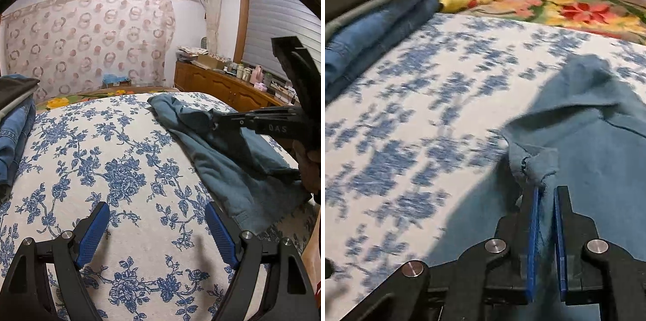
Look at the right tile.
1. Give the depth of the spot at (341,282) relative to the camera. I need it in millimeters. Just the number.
157
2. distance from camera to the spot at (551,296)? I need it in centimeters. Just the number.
12.5
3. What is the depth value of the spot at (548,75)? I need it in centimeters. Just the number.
25.3
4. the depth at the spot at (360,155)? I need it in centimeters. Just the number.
22.5
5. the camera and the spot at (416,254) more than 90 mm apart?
Yes.
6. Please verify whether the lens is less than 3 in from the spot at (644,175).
No.
